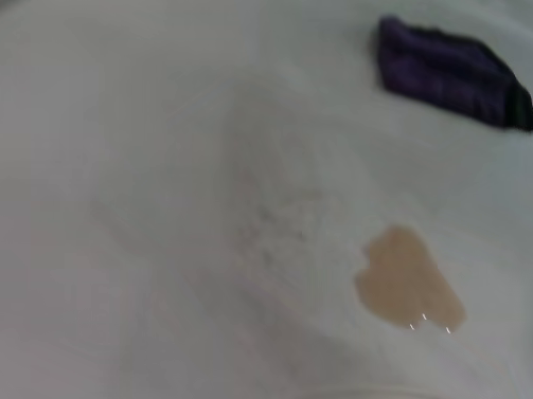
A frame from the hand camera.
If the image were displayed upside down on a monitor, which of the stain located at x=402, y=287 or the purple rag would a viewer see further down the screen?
The purple rag

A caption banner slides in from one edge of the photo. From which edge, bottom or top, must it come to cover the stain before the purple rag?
Bottom

